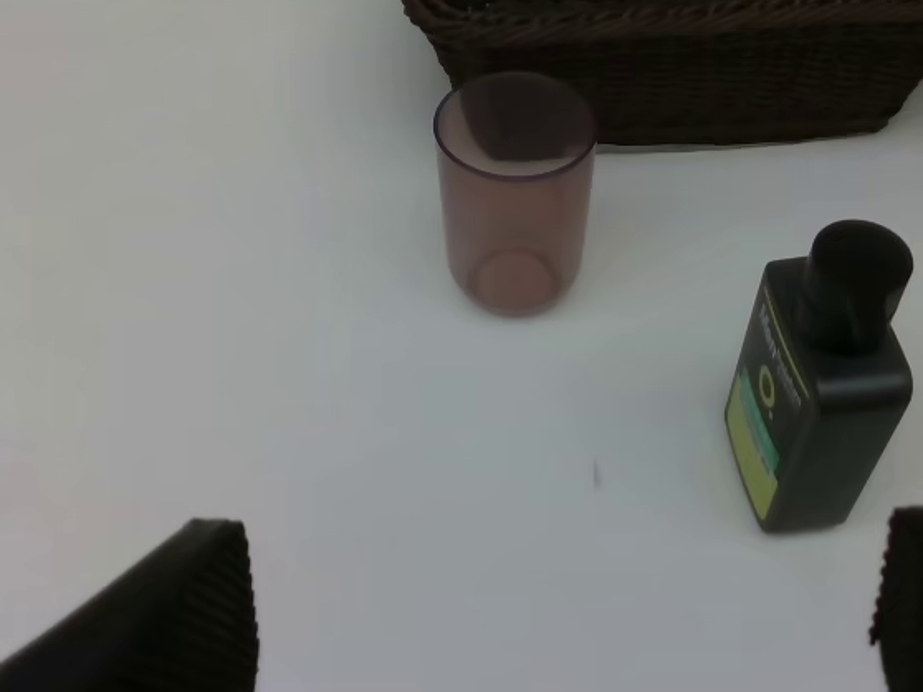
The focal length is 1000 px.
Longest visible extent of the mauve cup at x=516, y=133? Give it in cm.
10.8
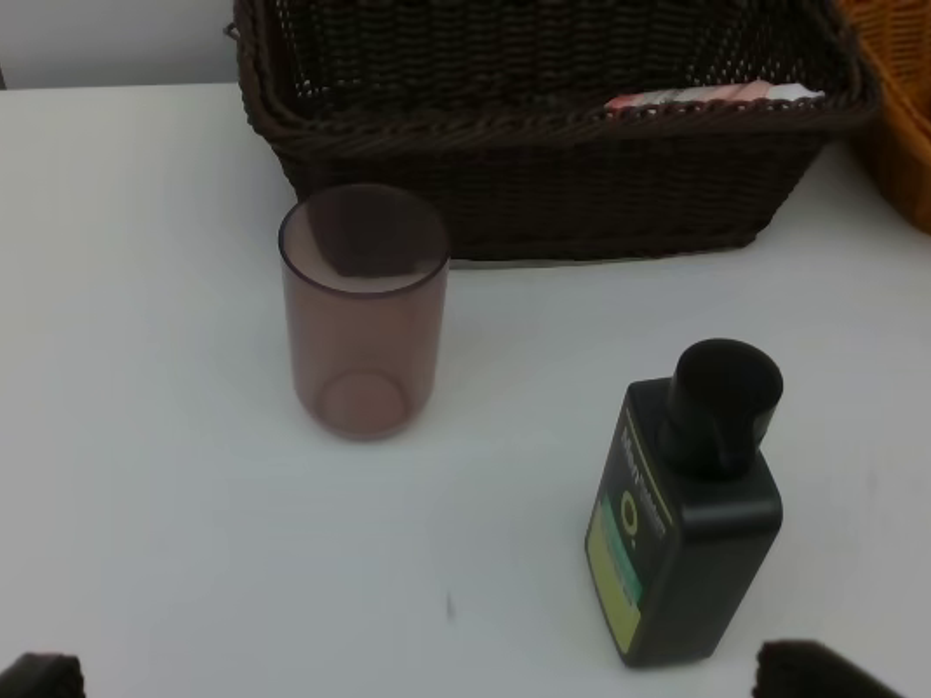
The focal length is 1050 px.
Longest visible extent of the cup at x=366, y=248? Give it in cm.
10.8
